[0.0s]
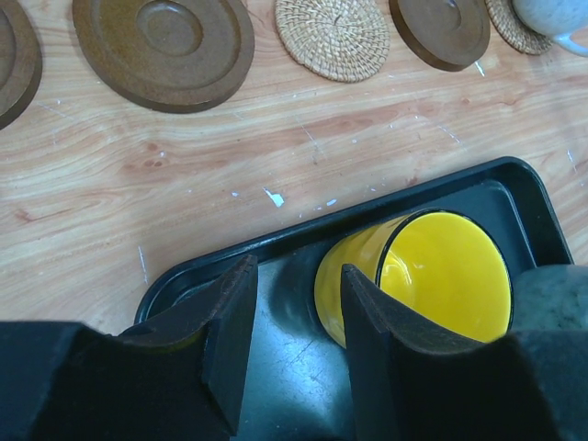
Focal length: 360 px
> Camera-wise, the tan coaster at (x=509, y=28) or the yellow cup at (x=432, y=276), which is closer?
the yellow cup
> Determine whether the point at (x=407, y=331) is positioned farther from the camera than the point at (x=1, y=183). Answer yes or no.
no
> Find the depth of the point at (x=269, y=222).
241mm
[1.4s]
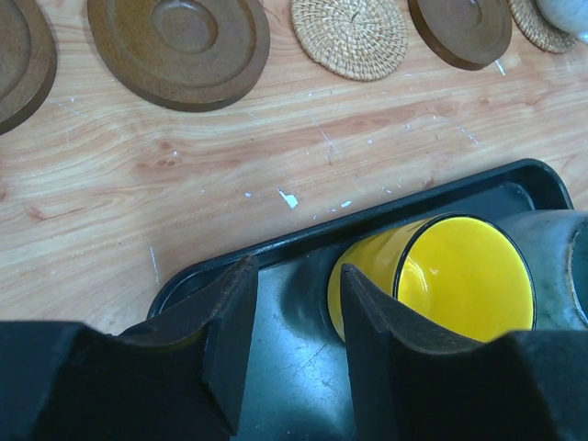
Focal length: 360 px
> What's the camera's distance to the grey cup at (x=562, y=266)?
199mm
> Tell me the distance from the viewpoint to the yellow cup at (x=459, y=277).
227mm
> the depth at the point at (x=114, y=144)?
209mm
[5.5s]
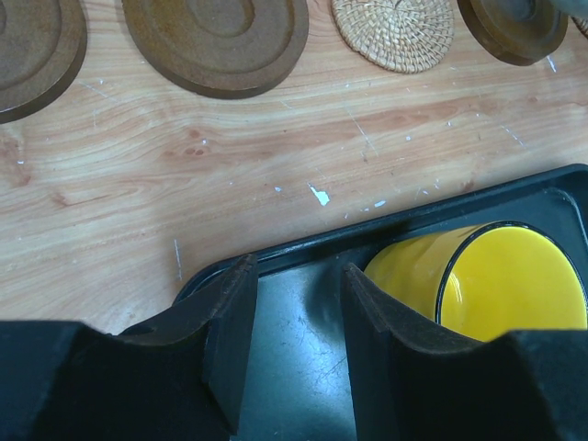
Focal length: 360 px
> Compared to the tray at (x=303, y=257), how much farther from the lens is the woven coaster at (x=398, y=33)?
43mm
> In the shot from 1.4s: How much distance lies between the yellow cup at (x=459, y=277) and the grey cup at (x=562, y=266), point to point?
55mm
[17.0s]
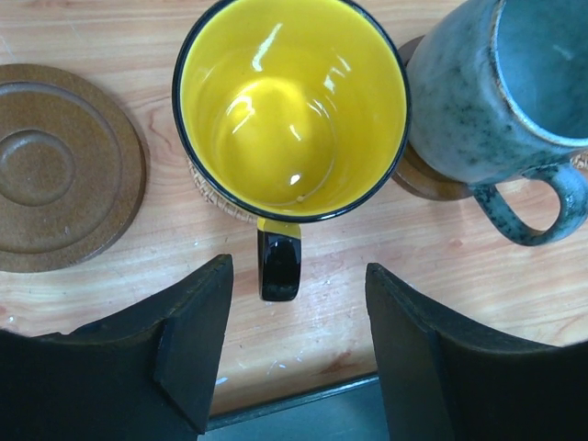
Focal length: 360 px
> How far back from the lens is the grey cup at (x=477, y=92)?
150mm
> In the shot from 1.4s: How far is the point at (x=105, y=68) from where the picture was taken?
214mm
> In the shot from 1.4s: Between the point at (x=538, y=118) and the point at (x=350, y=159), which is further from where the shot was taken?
the point at (x=538, y=118)
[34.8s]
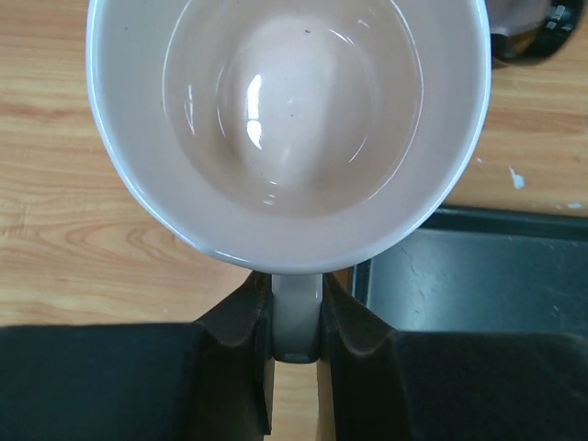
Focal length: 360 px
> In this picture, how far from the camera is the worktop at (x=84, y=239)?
242mm
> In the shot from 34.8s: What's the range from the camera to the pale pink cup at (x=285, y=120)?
127mm
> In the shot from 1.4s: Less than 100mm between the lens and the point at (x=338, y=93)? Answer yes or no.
no
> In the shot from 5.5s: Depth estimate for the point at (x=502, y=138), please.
281mm
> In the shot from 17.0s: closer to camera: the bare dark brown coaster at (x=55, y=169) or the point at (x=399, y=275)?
the bare dark brown coaster at (x=55, y=169)
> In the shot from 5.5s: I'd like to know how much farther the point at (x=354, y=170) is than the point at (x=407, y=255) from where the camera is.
51mm
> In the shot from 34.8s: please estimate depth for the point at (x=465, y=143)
79mm
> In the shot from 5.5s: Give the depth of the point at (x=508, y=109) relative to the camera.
287mm
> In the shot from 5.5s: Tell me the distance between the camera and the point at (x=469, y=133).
271mm
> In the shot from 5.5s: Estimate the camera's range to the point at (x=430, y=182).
255mm
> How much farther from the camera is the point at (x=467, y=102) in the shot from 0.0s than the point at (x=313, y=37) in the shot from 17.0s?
179mm
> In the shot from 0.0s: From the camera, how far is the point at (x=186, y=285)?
210mm
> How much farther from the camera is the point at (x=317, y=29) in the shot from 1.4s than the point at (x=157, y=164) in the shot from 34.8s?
172mm
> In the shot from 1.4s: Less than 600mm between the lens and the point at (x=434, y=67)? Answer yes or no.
yes
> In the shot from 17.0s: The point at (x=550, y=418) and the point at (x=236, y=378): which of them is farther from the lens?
the point at (x=236, y=378)
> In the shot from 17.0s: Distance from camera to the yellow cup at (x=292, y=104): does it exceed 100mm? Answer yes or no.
yes
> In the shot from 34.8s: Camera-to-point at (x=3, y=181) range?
242mm
